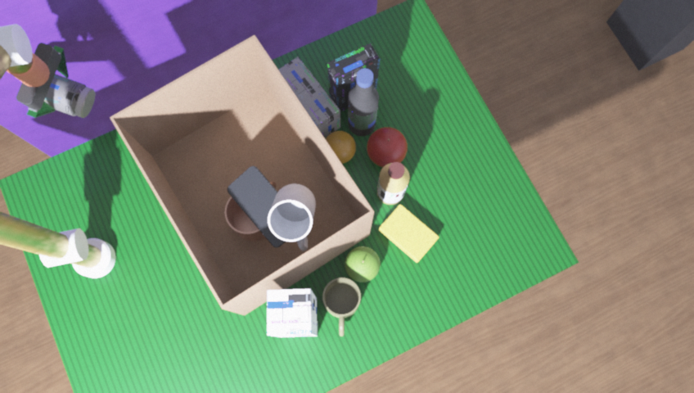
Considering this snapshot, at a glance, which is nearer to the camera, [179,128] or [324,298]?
[324,298]

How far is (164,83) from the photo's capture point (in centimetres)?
159.6

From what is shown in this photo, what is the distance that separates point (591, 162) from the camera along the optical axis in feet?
6.96

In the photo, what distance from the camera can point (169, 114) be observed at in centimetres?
114.8

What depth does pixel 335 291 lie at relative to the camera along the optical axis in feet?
3.89

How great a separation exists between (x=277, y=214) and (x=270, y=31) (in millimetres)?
710

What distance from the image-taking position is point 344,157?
121.0cm

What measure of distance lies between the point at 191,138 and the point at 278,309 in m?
0.48

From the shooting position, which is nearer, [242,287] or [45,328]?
[242,287]

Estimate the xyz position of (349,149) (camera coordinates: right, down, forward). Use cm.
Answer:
(0.4, -9.7, 120.6)

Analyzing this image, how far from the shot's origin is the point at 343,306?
3.864ft

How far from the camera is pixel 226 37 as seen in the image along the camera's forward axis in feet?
5.03

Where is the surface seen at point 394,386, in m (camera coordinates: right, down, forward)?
(0.157, 0.626, 1.930)

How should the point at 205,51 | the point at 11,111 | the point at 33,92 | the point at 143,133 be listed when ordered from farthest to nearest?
the point at 205,51 > the point at 11,111 > the point at 143,133 > the point at 33,92

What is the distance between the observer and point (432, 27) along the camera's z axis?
4.382 feet

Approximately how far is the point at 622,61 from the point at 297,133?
5.039 ft

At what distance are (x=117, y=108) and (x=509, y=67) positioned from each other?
1.40m
